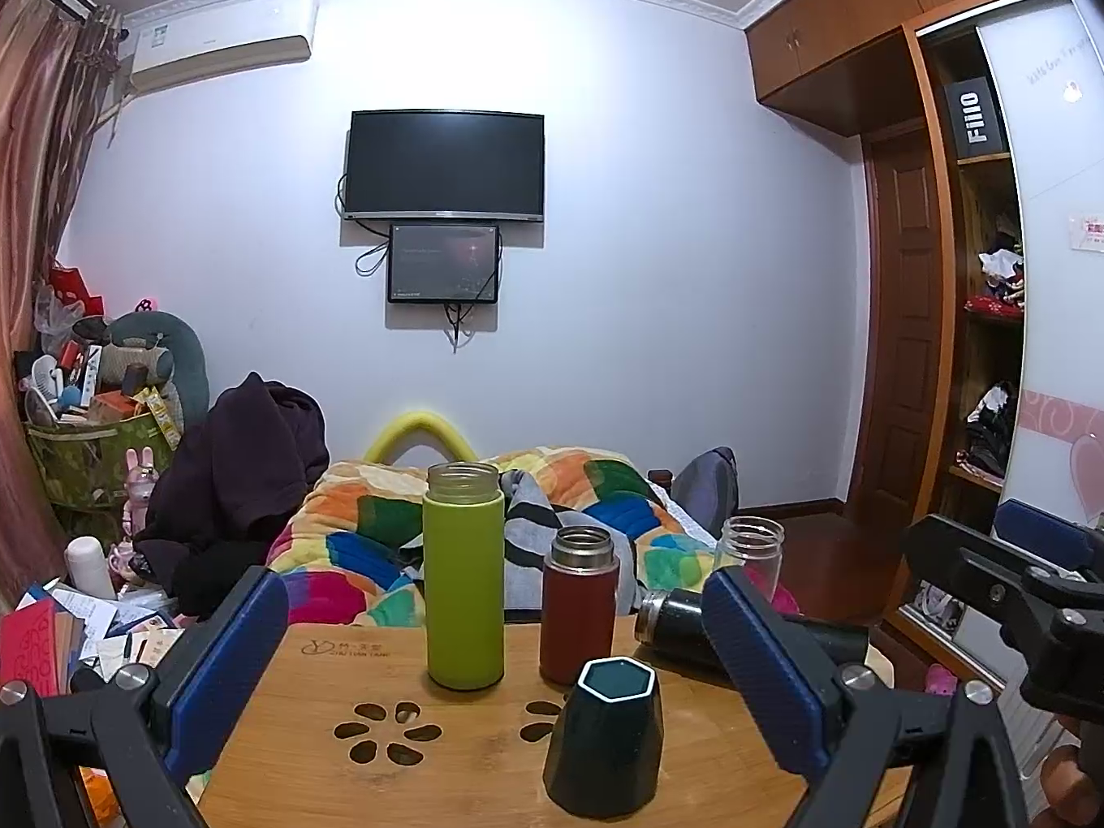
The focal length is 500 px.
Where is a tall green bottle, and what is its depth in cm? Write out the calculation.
Pixel: (462, 503)
Edge pixels: (424, 576), (502, 576)
Size in the image = 502 - 424 = 78 px
Physical size ≈ 6.0 cm
Distance from the camera = focal length × physical size / size in the image = 500 × 6.0 / 78 = 38.5 cm
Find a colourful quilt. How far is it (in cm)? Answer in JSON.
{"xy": [340, 554], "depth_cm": 80.4}
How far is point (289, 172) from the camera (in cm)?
165.8
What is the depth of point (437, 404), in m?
1.94
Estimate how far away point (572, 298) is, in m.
1.90
